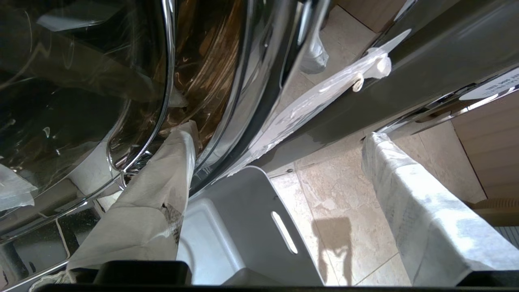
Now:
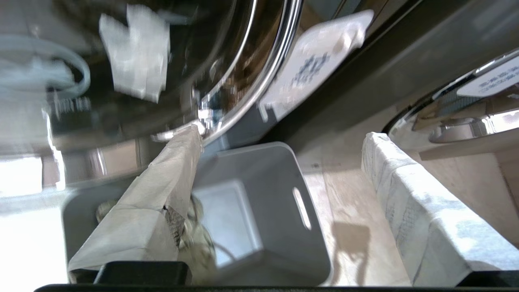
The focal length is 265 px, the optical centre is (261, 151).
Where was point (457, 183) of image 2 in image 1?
[421, 153]
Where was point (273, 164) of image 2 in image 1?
[245, 185]
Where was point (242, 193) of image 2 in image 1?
[213, 212]
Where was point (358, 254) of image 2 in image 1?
[342, 248]
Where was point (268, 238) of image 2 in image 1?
[250, 257]
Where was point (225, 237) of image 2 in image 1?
[202, 265]
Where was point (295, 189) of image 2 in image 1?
[274, 213]
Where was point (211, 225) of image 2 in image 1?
[184, 256]
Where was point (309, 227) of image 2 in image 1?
[294, 251]
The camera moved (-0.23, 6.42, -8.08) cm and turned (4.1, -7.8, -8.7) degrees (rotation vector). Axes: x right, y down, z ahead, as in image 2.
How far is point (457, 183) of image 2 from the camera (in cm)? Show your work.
Same point in image 1: (421, 153)
Lens distortion: small
With the camera's turn undone = (421, 153) rotated by (-4.1, 7.8, 8.7) degrees = (472, 203)
Shift in y = 203 - 183 = 20 px
Pixels from centre = 203 - 151 = 52 px
Depth = (focal length * move down - pixels from centre * move ahead) / shift = (265 * 6.42 - 52 * (-8.08)) / 20 = (1701.3 - (-420.16)) / 20 = 2121.46 / 20 = 106.1 cm
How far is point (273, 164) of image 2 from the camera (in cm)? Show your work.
Same point in image 1: (245, 185)
Lens distortion: small
With the camera's turn undone = (245, 185) rotated by (-4.1, 7.8, 8.7) degrees = (275, 204)
Shift in y = 204 - 164 = 40 px
Pixels from centre = 204 - 151 = 53 px
Depth = (focal length * move down - pixels from centre * move ahead) / shift = (265 * 6.42 - 53 * (-8.08)) / 40 = (1701.3 - (-428.24)) / 40 = 2129.54 / 40 = 53.2 cm
